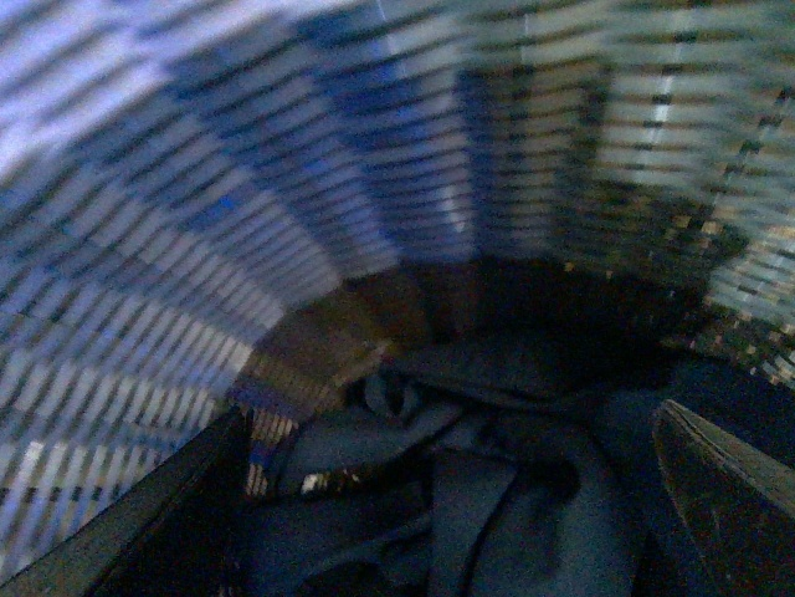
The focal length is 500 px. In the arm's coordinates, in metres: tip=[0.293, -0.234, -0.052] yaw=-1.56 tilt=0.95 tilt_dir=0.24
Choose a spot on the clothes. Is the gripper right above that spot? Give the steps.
Clothes: pixel (472, 499)
Going straight down, the gripper lands at: (510, 471)
Offset right in the image: about -0.019 m
Offset up in the image: about -0.014 m
Image right, in the arm's axes = (cos(yaw), sin(yaw)) = (cos(-1.56), sin(-1.56)) = (0.011, -1.000)
Image up, in the arm's axes = (-sin(yaw), cos(yaw)) = (1.000, 0.011)
Move = offset right * image right + offset up * image up = -0.019 * (0.011, -1.000) + (-0.014) * (1.000, 0.011) = (-0.014, 0.019) m
Goal = tip + move = (0.293, -0.234) + (-0.014, 0.019) = (0.279, -0.215) m
Distance to move = sqrt((-0.014)^2 + 0.019^2) = 0.024 m
Lined up (within 0.02 m)? 0.024 >= 0.02, so no
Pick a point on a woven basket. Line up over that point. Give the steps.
Woven basket: pixel (250, 187)
Going straight down, the gripper lands at: (510, 471)
Offset right in the image: about -0.075 m
Offset up in the image: about 0.090 m
Image right, in the arm's axes = (cos(yaw), sin(yaw)) = (cos(-1.56), sin(-1.56)) = (0.011, -1.000)
Image up, in the arm's axes = (-sin(yaw), cos(yaw)) = (1.000, 0.011)
Move = offset right * image right + offset up * image up = -0.075 * (0.011, -1.000) + 0.090 * (1.000, 0.011) = (0.089, 0.076) m
Goal = tip + move = (0.293, -0.234) + (0.089, 0.076) = (0.382, -0.158) m
Distance to move = sqrt(0.089^2 + 0.076^2) = 0.117 m
Lined up before moving (within 0.02 m)? 0.117 >= 0.02, so no
